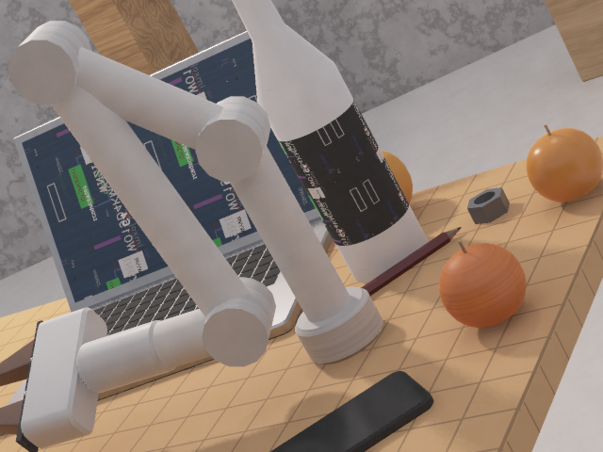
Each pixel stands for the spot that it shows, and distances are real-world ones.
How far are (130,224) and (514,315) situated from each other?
590 mm

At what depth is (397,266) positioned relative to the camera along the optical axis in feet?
4.075

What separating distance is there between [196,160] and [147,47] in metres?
1.096

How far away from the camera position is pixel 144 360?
114.1 centimetres

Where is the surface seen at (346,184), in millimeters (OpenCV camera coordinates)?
(39, -36, 1228)

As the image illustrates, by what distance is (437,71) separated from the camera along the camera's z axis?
14.670ft

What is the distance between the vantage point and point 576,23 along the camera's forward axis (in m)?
3.698

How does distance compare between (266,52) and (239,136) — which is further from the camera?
(266,52)

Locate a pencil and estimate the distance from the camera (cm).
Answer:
(410, 261), 124.4 cm

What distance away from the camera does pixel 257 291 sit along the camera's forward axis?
112.8cm

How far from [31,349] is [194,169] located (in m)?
0.350

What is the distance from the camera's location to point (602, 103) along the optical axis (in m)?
3.572

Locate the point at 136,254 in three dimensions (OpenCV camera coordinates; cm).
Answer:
(-18.0, 3.1, 154.1)

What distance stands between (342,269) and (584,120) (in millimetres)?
2321

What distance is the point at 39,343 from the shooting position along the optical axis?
1211 millimetres

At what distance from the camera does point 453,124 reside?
4001 mm

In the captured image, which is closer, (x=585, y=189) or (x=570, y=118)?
(x=585, y=189)
